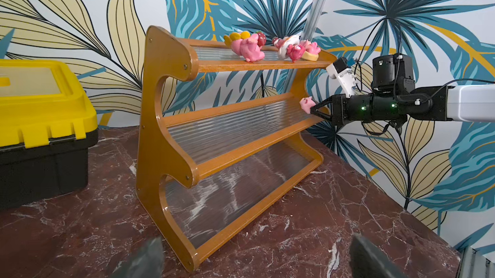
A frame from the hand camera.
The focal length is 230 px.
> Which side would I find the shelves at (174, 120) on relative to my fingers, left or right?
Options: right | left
left
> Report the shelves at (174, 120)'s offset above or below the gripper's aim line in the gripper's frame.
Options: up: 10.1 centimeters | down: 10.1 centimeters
down: 10.1 centimeters
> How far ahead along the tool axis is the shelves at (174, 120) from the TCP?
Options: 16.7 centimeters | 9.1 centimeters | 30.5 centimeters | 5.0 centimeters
30.5 centimeters
